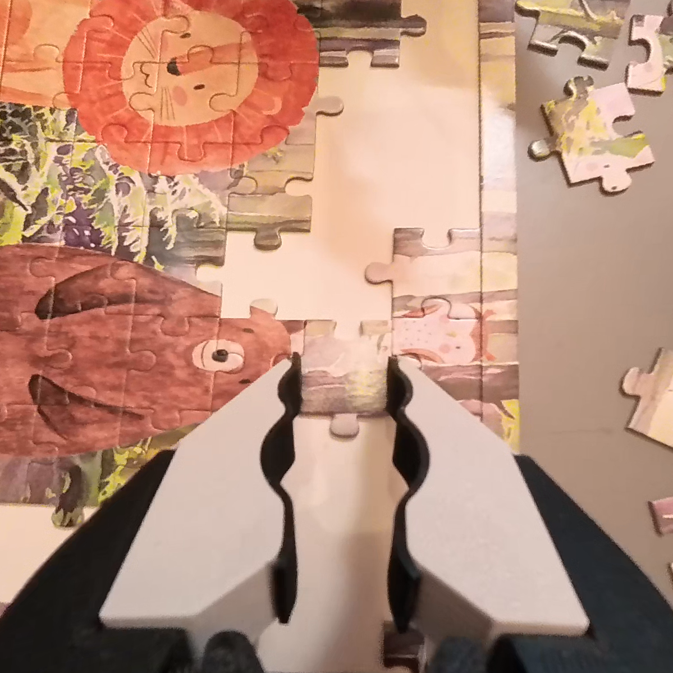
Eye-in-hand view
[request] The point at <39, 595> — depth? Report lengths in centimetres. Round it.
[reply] 6cm
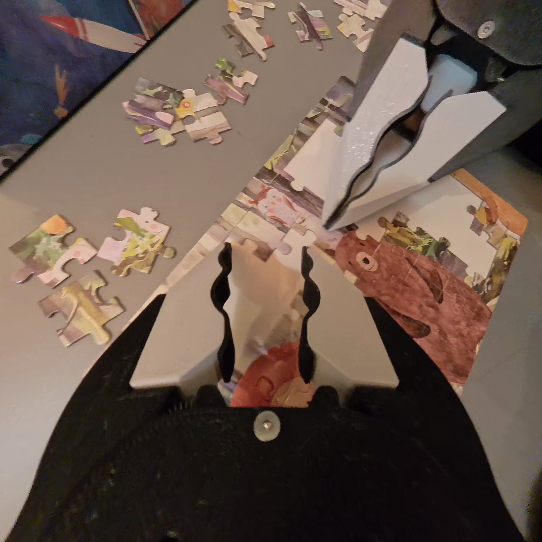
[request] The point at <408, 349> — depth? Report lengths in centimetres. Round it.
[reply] 7cm
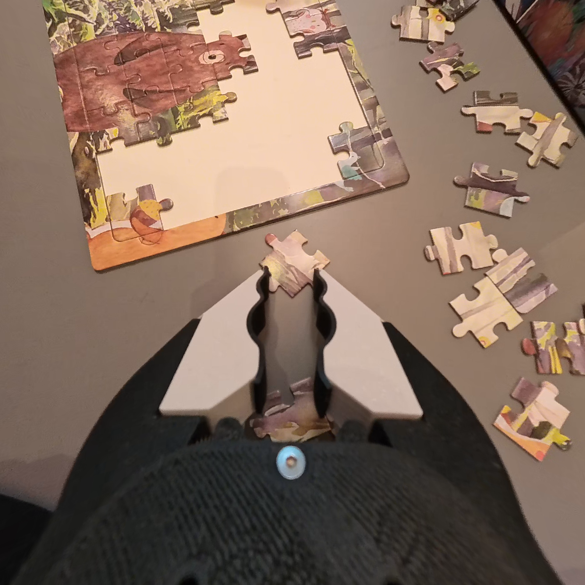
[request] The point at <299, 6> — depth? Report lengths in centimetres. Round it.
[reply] 19cm
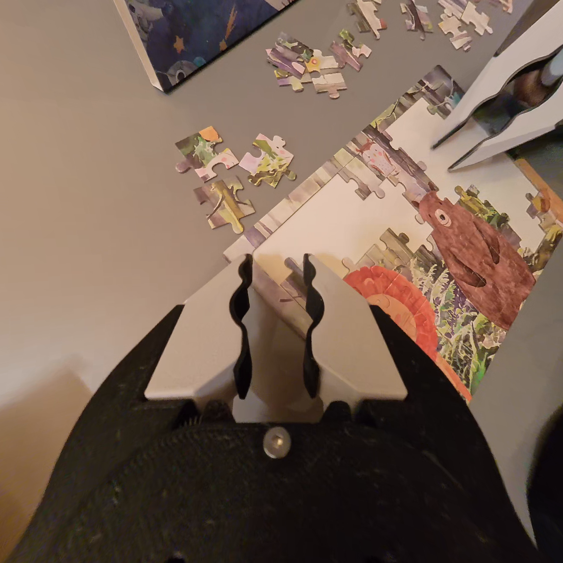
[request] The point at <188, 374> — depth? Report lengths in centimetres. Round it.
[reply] 7cm
